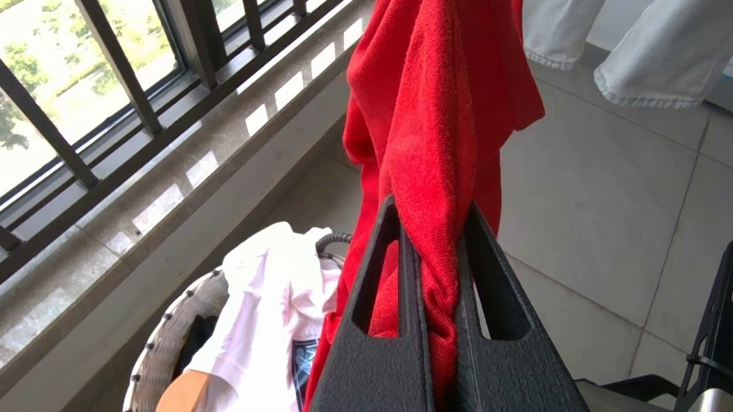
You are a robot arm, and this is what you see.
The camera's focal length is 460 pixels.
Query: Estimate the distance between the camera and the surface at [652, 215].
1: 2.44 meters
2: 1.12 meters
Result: 2
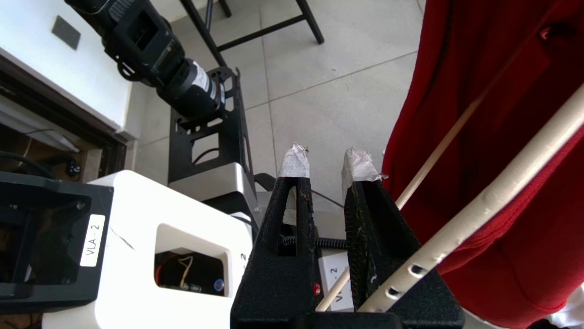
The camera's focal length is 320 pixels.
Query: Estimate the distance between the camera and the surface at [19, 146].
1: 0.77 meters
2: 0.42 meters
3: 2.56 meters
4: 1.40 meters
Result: 4
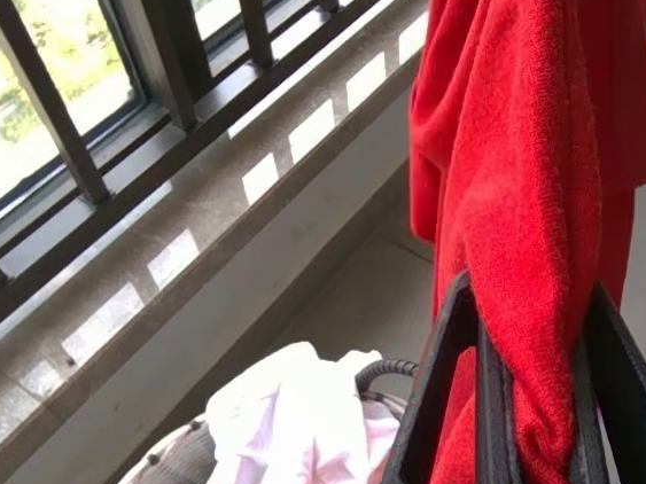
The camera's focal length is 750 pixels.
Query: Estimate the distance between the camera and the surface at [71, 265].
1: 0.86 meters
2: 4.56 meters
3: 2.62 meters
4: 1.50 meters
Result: 1
